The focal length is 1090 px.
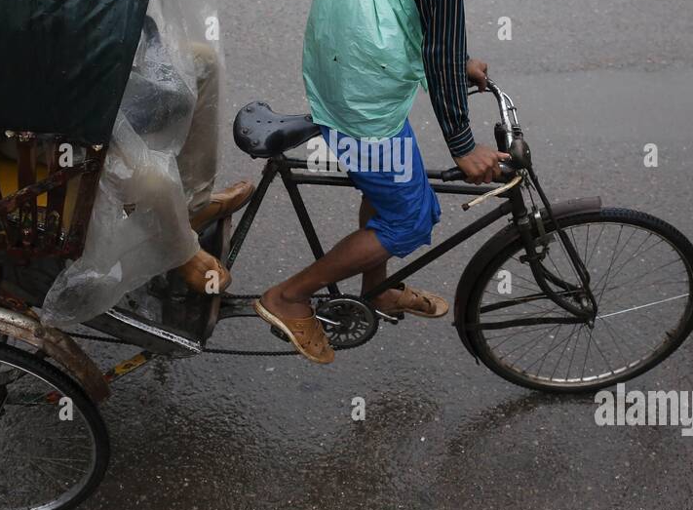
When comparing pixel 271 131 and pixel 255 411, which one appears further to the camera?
pixel 255 411

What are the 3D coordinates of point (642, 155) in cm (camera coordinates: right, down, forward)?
(131, -44, 480)

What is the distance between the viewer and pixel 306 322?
3601 mm

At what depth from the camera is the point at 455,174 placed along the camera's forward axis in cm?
332

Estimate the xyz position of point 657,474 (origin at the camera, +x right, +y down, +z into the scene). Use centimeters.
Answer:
(105, 74, 372)

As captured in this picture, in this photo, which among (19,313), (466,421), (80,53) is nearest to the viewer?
(80,53)

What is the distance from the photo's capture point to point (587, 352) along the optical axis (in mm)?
3996

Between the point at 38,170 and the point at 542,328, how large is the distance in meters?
1.86

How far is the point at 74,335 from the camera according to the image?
12.0ft

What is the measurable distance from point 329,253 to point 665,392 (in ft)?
4.57

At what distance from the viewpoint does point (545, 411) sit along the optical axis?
392 centimetres

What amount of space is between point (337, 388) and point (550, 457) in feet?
2.57

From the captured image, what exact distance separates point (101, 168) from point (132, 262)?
1.31 feet

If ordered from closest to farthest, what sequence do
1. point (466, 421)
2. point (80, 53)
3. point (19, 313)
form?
point (80, 53) → point (19, 313) → point (466, 421)

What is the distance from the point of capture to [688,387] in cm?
397

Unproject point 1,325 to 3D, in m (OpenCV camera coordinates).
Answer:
(-0.98, 0.20, 3.13)

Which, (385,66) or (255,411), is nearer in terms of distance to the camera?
(385,66)

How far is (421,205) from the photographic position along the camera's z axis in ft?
10.9

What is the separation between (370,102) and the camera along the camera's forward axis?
3.11 m

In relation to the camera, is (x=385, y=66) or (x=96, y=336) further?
(x=96, y=336)

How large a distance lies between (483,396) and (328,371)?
567 millimetres

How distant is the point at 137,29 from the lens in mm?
2585

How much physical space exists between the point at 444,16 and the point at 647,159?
86.0 inches
